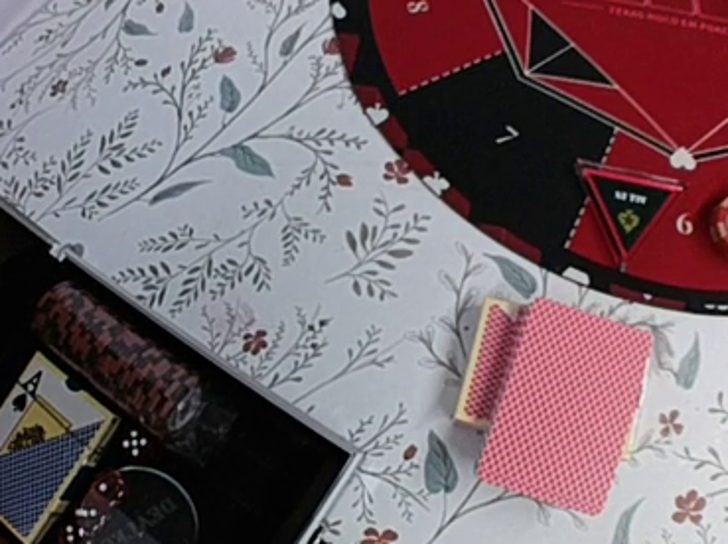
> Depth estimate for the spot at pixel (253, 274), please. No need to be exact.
About 38 cm from the camera.
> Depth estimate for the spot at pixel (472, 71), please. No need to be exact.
About 41 cm from the camera.
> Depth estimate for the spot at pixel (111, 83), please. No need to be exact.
About 43 cm from the camera.
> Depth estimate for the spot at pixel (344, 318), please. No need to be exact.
About 36 cm from the camera.
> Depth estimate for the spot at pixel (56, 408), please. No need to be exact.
About 33 cm from the camera.
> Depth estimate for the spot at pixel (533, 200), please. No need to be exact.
About 37 cm from the camera.
